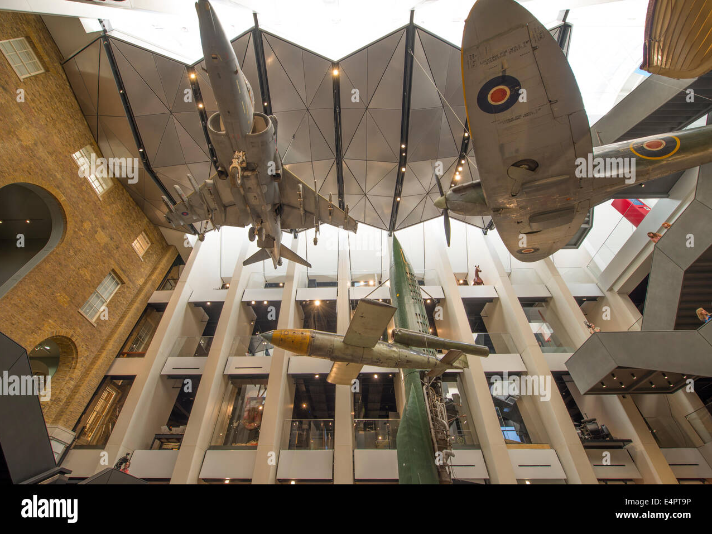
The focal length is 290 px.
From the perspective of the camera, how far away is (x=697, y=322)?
33.3 ft

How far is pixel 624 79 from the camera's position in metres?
12.8

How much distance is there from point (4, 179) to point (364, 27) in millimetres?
14864

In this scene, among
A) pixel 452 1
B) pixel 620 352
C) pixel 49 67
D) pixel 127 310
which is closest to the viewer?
pixel 620 352

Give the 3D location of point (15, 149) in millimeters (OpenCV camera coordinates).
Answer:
(-12639, -4349, 10846)

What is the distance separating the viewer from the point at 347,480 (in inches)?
438

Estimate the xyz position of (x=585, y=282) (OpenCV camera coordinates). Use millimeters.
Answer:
(13982, 963, 17813)

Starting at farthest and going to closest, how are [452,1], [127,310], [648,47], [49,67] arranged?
[127,310], [49,67], [452,1], [648,47]

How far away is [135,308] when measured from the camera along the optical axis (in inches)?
644

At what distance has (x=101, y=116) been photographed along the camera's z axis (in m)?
14.3

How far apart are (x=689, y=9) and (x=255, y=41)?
550 inches

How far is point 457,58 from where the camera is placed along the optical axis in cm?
1314

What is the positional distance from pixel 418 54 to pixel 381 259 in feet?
37.9

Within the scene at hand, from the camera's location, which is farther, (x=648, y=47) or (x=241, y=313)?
(x=241, y=313)

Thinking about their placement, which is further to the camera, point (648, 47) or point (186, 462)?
point (186, 462)

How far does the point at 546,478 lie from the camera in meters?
11.6

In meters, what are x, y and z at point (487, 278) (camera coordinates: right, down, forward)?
(8.39, 0.72, 18.64)

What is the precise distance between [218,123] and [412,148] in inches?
382

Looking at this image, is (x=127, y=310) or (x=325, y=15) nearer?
(x=325, y=15)

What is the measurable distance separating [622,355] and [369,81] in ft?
48.0

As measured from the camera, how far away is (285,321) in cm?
1513

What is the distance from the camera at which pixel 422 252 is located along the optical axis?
21.2 m

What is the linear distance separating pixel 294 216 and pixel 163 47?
9.41 metres
